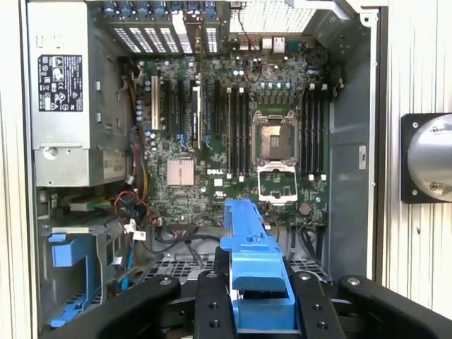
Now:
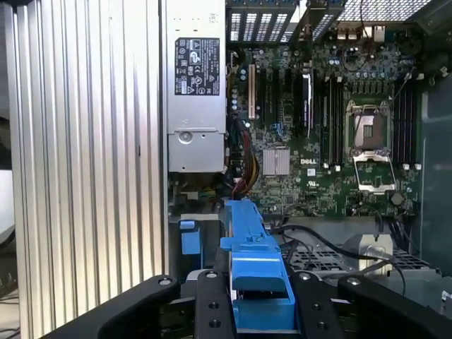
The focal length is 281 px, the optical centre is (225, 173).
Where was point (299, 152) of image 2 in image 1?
[205, 162]
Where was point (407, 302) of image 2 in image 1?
on the gripper
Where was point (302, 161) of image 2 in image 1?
[209, 171]
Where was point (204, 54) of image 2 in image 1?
[67, 70]
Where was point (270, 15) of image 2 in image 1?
[152, 29]
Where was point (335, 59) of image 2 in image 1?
[239, 70]
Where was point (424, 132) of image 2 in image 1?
[331, 142]
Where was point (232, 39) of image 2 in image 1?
[133, 51]
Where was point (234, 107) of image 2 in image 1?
[139, 118]
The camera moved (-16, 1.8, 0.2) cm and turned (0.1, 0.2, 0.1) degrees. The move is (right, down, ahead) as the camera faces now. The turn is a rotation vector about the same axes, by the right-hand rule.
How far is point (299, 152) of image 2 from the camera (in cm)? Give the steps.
Same point in image 1: (205, 162)
Lens distortion: small
Corrected for the turn = (205, 162) rotated by (-0.1, -0.2, -0.1) degrees = (204, 163)
Shift in x = 204 − 299 = -95 px
Pixels from centre = 204 − 225 = -21 px
Depth = (focal length × move right − pixels from centre × move ahead) ÷ shift = (281 × (-16) − (-21) × 0.2) ÷ (-95) = (-4496 − (-4.2)) ÷ (-95) = -4491.8 ÷ (-95) = 47.3 cm
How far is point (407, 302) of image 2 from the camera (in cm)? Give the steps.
Same point in image 1: it moves with the camera, so can't triangulate
Estimated depth ≈ 9.3 cm
